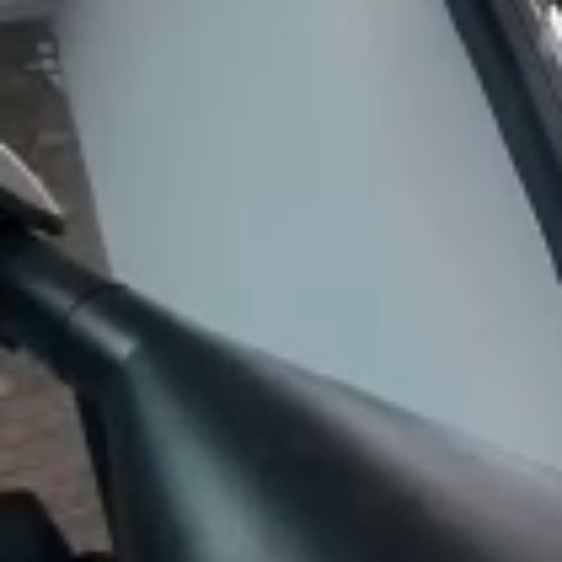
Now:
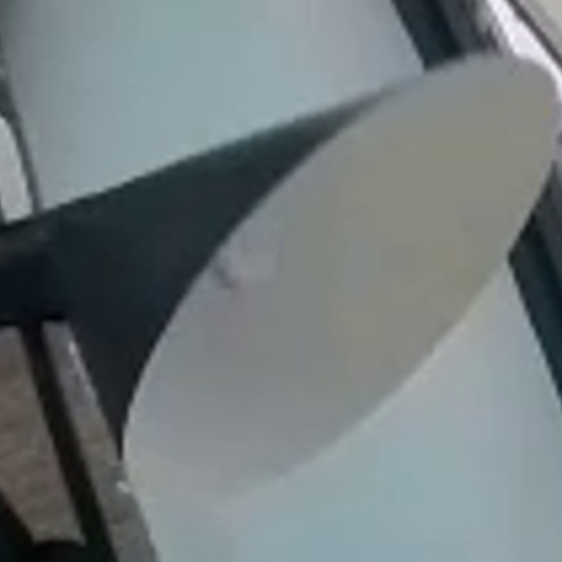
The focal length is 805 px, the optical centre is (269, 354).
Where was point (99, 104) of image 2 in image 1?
[154, 114]
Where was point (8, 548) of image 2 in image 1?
[45, 560]
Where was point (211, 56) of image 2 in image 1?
[268, 74]
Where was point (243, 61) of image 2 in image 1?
[300, 81]
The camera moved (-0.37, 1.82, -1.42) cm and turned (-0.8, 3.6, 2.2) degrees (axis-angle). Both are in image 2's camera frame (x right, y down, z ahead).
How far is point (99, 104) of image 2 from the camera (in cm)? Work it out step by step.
In image 1: (154, 114)
Lens distortion: too large to triangulate
Depth ~ 164.0 cm
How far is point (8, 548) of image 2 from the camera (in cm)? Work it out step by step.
In image 1: (45, 560)
Lens distortion: too large to triangulate
Depth ~ 133.5 cm
